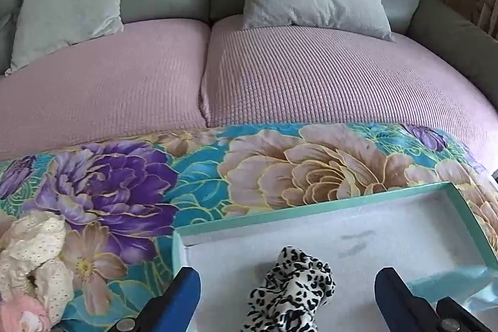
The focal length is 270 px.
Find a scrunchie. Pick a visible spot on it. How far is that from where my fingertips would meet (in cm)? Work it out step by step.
Where the fingertips would meet: pixel (285, 270), depth ≈ 13.1 cm
Scrunchie: pixel (289, 306), depth ≈ 15.4 cm
Forward = object depth − fingertip depth = 15.4 − 13.1 = 2.3 cm
Right of the fingertips ≈ 0.3 cm
Down from the fingertips ≈ 3.0 cm
Distance = √(forward² + right² + down²) = √(2.3² + 0.3² + 3.0²) = 3.8 cm
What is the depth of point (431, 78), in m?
0.494
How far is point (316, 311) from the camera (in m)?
0.195
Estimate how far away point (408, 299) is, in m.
0.088
